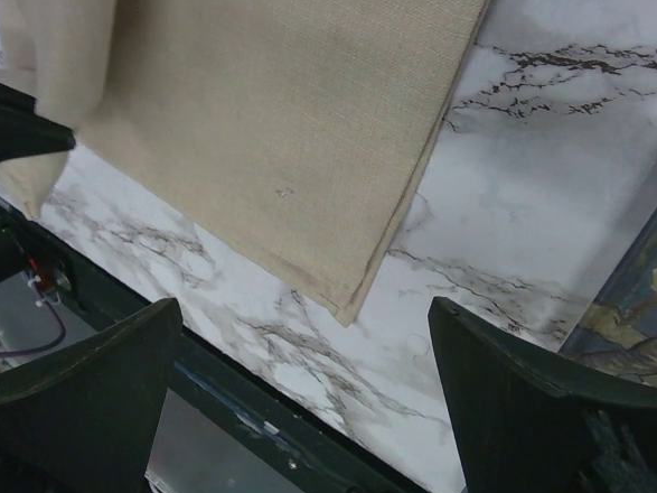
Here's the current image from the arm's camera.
Taking the spot at pixel 84,434 as the reference, the spot at pixel 139,277 is farther away by 32.6 centimetres.
The spot at pixel 318,428 lies at a distance from the spot at pixel 648,48 of about 34.4 centimetres.
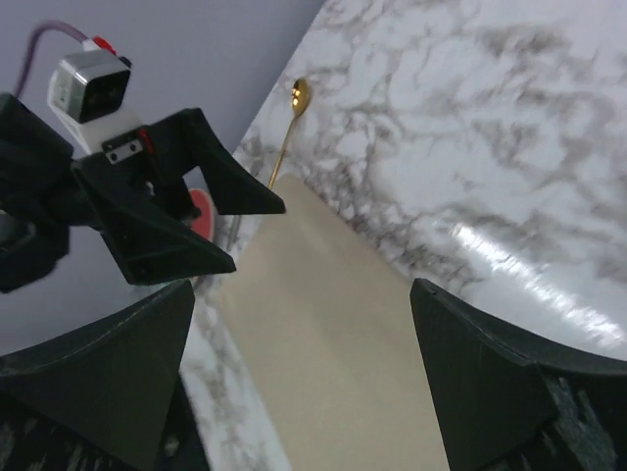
Taking the spot at pixel 42,452 as the reference, the spot at pixel 276,422 is farther away by 39.5 centimetres.
The spot at pixel 276,422 lies at a distance from the spot at pixel 506,126 of about 41.9 centimetres.
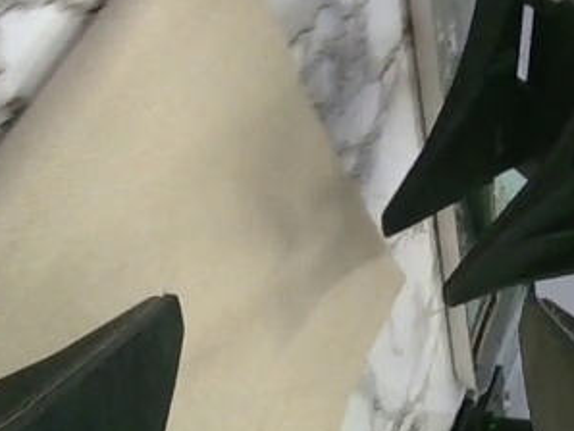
Taking the spot at pixel 137,362 as the reference, the spot at pixel 440,12 is farther away by 39.9 centimetres.
The spot at pixel 137,362 lies at a distance from the spot at pixel 141,264 of about 12.2 centimetres.
